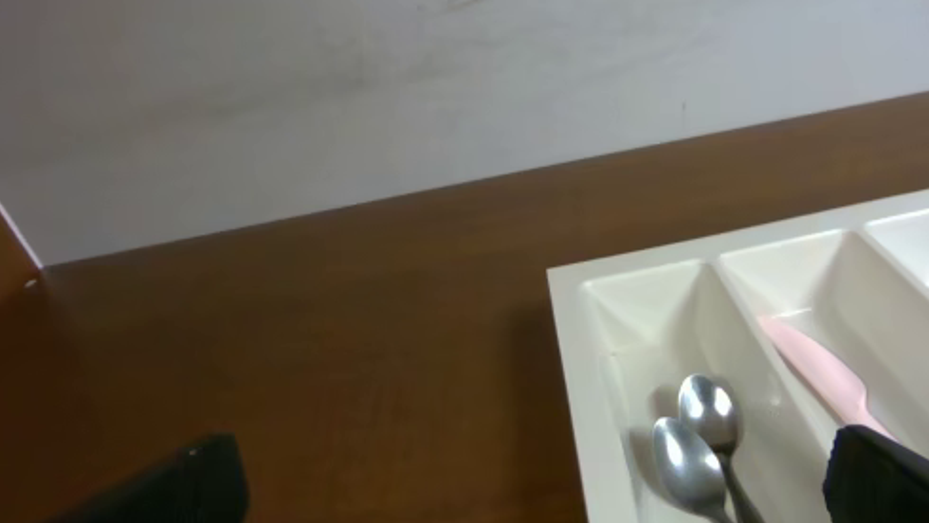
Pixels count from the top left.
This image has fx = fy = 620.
The spoon at 687,461 sits 193 mm from the gripper's fingertips.
The TCP must translate sideways to align with the pink utensil at 831,378, by 147 mm right.
The fingertips would draw level with the pink utensil at 831,378 after a forward move of 179 mm.
